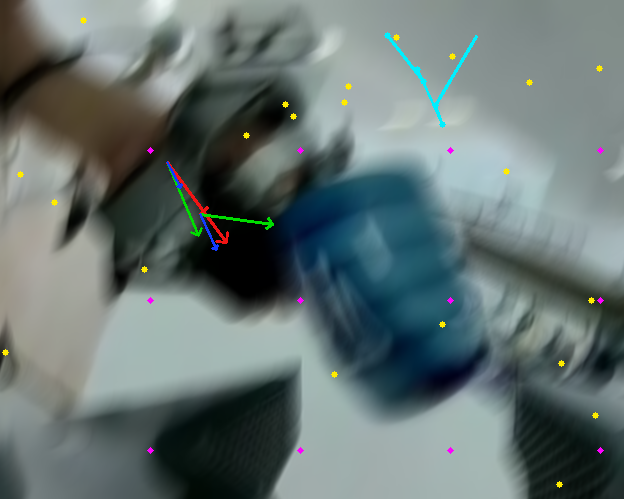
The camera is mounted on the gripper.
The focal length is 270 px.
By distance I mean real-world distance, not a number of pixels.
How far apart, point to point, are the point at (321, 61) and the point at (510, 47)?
10.7 feet
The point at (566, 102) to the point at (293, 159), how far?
13.5 feet
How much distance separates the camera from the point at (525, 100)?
7.5 feet
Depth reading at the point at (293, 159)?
0.4 feet
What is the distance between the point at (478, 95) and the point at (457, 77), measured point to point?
1.3 feet
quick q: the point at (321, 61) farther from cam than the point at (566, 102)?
no
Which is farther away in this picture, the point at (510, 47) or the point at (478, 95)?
the point at (478, 95)
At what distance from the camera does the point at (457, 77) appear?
7.4 feet
